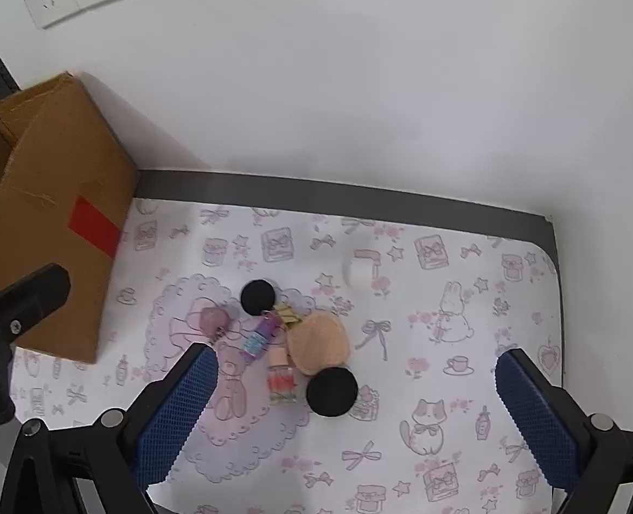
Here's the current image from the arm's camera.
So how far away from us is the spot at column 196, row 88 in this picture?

The depth is 30.2 cm.

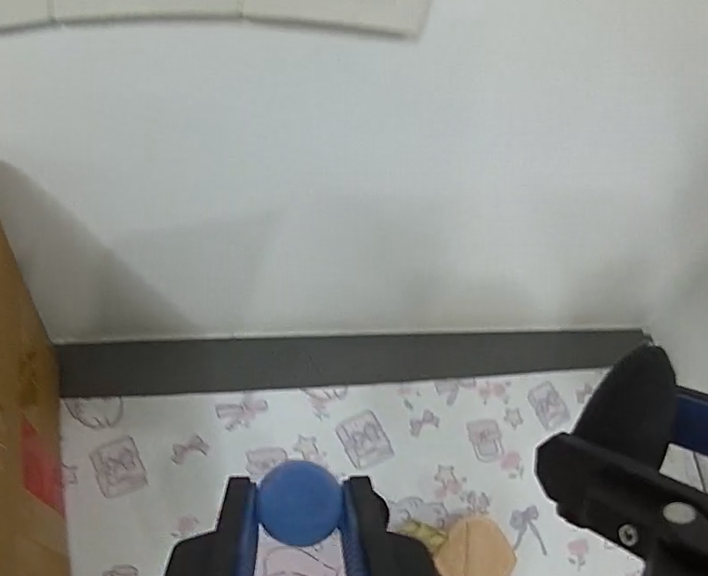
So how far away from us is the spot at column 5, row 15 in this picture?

The depth is 18.2 cm.

